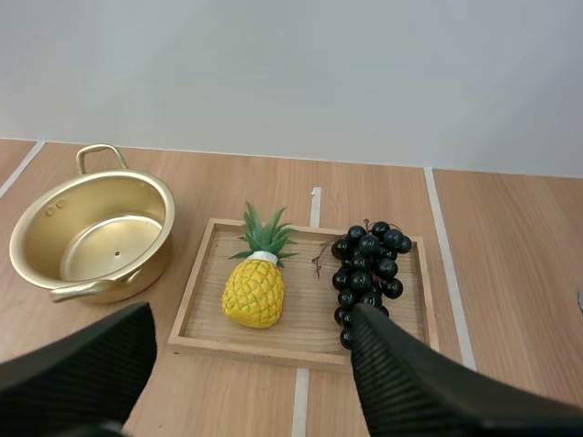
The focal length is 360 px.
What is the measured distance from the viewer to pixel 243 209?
48.6cm

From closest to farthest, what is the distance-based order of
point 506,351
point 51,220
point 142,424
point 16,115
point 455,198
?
point 142,424 → point 506,351 → point 51,220 → point 455,198 → point 16,115

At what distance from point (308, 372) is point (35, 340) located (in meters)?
0.287

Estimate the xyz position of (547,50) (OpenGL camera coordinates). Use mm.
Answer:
(285, 186, -393)

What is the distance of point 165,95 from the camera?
1.602 feet

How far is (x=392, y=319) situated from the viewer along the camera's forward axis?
37.8cm

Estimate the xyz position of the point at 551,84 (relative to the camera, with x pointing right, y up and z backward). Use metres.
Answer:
(0.309, 0.160, -0.421)

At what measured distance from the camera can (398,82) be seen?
43.9cm

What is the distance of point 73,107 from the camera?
0.521m

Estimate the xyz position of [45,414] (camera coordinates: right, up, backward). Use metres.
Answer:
(-0.047, -0.038, -0.068)

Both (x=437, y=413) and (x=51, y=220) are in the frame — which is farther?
(x=51, y=220)

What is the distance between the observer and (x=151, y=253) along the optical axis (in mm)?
356

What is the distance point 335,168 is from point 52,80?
41.3 centimetres

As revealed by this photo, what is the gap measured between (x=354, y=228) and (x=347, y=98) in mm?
178

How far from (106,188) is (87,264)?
0.094 metres

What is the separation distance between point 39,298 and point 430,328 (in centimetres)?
42.9

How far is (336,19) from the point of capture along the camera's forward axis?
15.40 inches

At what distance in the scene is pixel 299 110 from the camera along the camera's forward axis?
48.7 centimetres

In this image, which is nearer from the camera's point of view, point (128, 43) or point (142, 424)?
point (142, 424)

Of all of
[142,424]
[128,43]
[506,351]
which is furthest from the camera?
[128,43]

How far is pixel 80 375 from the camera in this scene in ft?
0.258

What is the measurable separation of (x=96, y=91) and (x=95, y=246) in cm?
22.2

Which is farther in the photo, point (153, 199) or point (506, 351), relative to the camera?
point (153, 199)
